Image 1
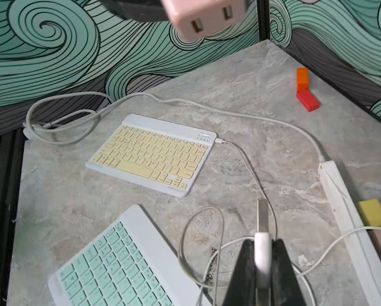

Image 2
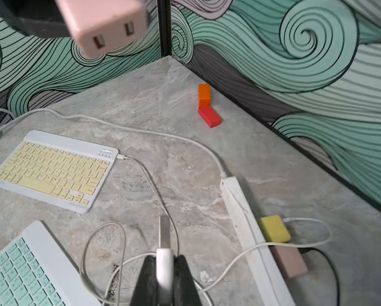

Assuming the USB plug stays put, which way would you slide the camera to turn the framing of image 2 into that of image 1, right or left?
left

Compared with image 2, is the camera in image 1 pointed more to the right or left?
left

